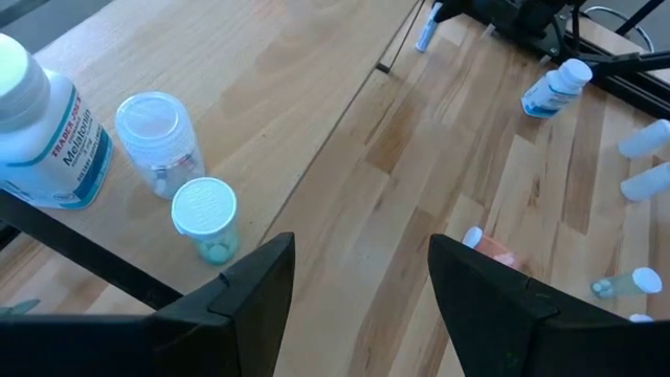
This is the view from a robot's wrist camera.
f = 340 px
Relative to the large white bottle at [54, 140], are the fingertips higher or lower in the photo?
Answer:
lower
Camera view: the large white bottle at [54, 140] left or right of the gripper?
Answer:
left
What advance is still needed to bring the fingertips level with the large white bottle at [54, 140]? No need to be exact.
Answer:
~5 cm
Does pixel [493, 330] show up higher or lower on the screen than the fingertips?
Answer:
lower
